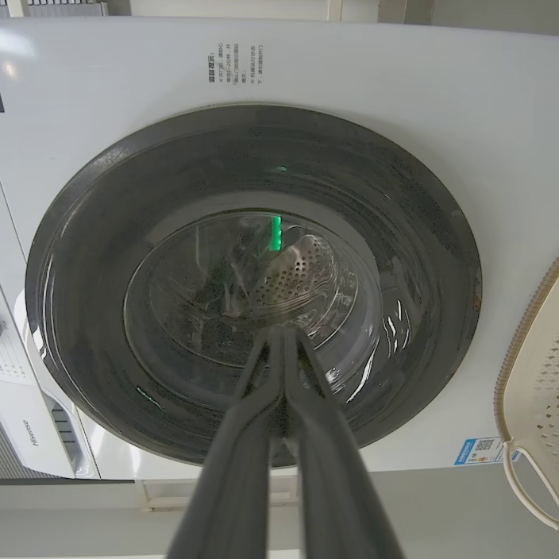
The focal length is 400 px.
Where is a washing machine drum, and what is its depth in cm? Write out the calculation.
Location: (267, 192)
Endpoints: (27, 305), (477, 255)
Apparent span = sqrt((477 - 27)**2 + (305 - 255)**2) = 453 px
Actual span ~ 43.2 cm
Depth = focal length * actual span / apparent span = 400 * 43.2 / 453 = 38.1 cm
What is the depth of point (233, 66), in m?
0.317
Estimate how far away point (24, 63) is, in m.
0.308
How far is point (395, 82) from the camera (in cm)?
33.0
